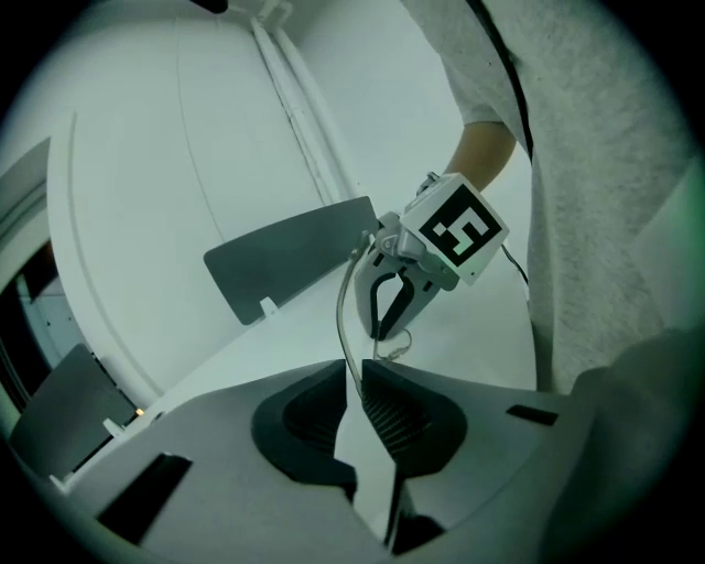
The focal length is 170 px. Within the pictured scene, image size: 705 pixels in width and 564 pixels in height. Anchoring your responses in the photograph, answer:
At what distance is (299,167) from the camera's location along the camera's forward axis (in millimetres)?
714

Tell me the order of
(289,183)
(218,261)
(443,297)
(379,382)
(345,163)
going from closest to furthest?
(379,382) < (443,297) < (218,261) < (289,183) < (345,163)

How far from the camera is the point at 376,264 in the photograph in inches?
7.39

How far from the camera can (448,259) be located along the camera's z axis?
139 mm

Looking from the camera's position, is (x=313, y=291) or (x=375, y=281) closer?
(x=375, y=281)

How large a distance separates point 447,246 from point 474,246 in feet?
0.077

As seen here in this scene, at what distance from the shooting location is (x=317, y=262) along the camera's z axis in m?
0.622

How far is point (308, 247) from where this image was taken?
1.948 feet

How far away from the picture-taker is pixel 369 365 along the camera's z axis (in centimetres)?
10.1

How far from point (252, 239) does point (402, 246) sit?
468 mm

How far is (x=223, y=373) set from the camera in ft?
0.947

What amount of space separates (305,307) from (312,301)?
0.033 m

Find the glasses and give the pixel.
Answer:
(339, 320)

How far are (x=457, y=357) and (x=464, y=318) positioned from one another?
2.65 inches

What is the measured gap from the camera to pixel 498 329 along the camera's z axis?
16.3 cm

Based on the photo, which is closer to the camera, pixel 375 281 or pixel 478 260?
pixel 478 260

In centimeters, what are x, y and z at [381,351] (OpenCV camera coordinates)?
(3.9, 9.8, 21.7)

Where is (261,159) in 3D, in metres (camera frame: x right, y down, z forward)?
(-0.395, -0.526, 0.575)
